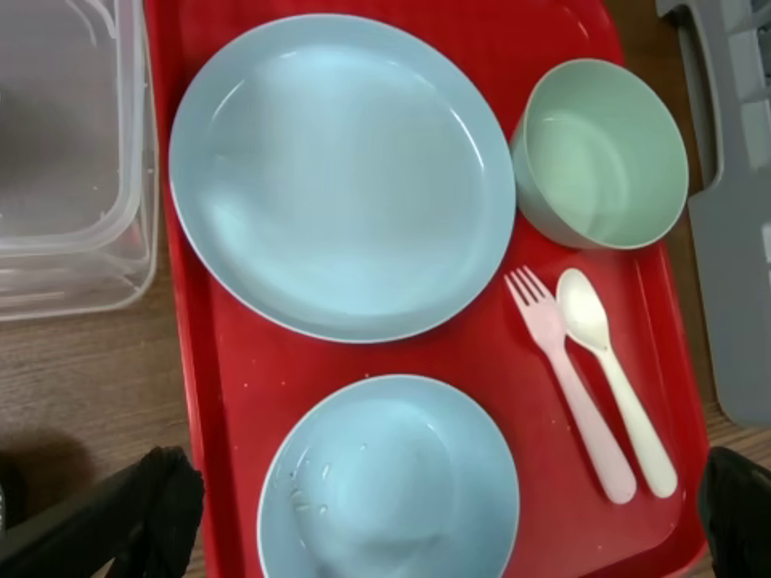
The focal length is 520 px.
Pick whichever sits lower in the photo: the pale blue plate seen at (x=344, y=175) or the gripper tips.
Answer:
the gripper tips
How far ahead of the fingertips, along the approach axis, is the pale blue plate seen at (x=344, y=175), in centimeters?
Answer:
22.5 centimeters
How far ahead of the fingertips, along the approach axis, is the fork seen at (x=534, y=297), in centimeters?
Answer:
21.5 centimeters
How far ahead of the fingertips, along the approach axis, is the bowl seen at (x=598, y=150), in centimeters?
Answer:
29.9 centimeters
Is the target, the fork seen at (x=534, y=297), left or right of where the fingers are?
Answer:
right
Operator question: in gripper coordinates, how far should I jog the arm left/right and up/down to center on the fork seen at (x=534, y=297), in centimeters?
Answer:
right: 5.2 centimeters, down: 7.3 centimeters
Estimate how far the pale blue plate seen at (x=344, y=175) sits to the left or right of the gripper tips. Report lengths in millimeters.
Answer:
left: 60 millimeters
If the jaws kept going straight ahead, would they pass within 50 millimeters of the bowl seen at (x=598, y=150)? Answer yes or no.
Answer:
no
